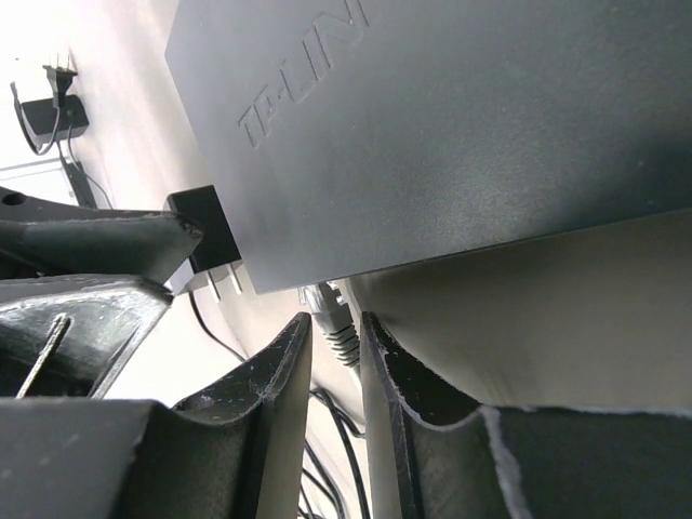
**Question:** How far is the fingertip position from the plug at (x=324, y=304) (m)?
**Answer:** 0.008 m

